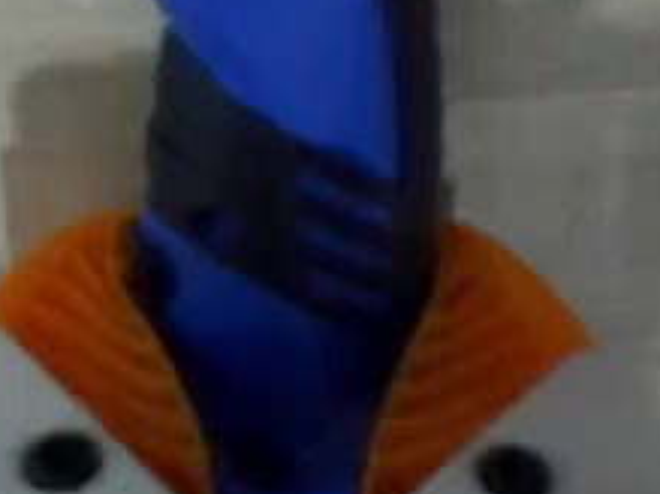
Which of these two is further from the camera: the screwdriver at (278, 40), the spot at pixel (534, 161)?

the spot at pixel (534, 161)

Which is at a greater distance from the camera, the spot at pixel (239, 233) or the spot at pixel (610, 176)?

the spot at pixel (610, 176)

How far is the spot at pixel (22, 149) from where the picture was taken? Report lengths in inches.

7.2 inches

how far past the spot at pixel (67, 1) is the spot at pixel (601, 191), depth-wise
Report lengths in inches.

1.5 inches

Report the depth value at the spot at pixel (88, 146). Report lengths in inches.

7.3 inches

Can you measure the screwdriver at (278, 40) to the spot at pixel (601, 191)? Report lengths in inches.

2.9 inches

